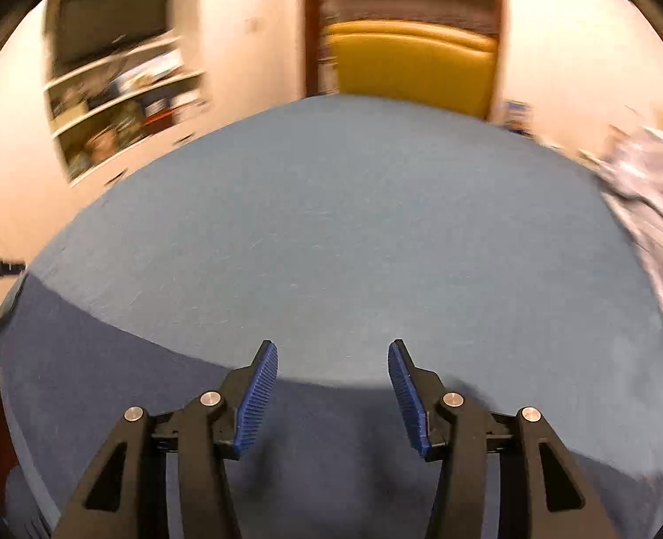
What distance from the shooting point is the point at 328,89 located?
2.26 meters

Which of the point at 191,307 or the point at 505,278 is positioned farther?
the point at 505,278

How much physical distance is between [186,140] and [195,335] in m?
1.73

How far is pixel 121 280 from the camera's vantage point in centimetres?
27.8

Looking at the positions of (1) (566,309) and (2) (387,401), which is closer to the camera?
(2) (387,401)

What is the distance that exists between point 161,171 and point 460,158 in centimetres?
72.8

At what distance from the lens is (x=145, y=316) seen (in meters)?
0.24

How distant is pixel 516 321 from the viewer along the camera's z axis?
23.9cm

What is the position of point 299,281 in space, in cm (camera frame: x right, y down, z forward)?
(-3.3, 1.3, 27.9)

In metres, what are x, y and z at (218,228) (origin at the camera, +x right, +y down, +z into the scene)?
(-0.156, -0.057, 0.350)

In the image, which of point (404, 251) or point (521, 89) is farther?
point (521, 89)

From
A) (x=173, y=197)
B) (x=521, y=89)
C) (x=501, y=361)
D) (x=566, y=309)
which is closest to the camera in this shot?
(x=501, y=361)

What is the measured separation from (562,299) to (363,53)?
1.41 metres

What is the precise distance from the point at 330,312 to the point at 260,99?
7.129ft

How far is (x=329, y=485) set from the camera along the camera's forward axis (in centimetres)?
13.8

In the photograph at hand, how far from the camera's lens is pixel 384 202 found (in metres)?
0.40

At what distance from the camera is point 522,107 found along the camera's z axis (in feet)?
3.98

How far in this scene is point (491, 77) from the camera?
3.034 ft

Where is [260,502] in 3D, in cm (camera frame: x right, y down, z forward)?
(-4.9, 15.4, 12.7)

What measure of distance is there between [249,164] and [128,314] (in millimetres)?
382

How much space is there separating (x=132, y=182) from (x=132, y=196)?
0.10m

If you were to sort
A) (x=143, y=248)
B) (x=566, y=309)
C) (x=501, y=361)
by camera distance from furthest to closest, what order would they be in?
(x=143, y=248) > (x=566, y=309) > (x=501, y=361)

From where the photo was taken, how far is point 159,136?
1.26 m
